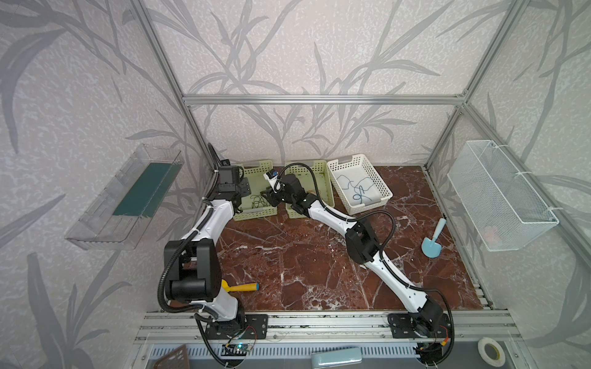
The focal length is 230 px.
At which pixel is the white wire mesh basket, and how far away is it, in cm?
(506, 209), 64.1 cm
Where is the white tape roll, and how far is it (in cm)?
(484, 341), 71.8 cm
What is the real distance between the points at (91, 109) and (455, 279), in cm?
127.9
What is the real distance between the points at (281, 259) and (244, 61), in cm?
78.4
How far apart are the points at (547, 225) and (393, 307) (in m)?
0.505
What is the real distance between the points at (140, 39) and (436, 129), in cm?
125.5
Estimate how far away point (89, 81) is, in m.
0.581
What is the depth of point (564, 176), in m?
0.613
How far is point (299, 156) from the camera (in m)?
1.237
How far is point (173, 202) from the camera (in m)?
0.940
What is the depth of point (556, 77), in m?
0.633
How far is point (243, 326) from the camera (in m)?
0.681
